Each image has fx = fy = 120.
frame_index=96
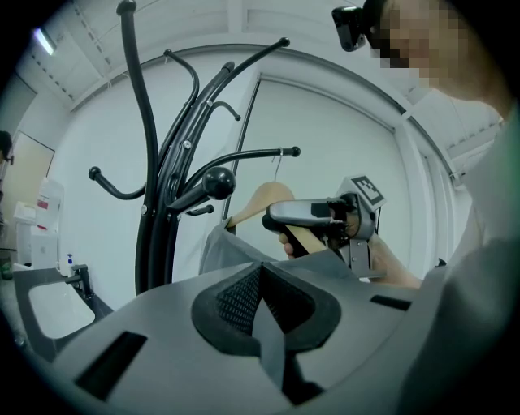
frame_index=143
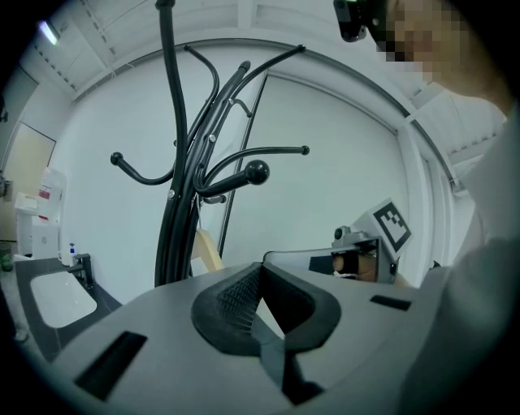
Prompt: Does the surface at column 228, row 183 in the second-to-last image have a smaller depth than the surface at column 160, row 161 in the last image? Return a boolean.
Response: True

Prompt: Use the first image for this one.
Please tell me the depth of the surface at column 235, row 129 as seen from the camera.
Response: ~53.4 centimetres.

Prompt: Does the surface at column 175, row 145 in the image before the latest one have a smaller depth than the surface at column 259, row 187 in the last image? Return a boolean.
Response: True

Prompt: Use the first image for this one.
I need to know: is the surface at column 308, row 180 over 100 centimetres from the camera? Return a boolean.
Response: False

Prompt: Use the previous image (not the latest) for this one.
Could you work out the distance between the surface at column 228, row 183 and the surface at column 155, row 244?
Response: ~13.7 centimetres.

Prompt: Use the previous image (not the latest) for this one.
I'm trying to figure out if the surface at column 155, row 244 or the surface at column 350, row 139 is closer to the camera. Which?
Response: The surface at column 155, row 244.

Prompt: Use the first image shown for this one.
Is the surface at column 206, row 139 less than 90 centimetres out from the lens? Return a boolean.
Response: True

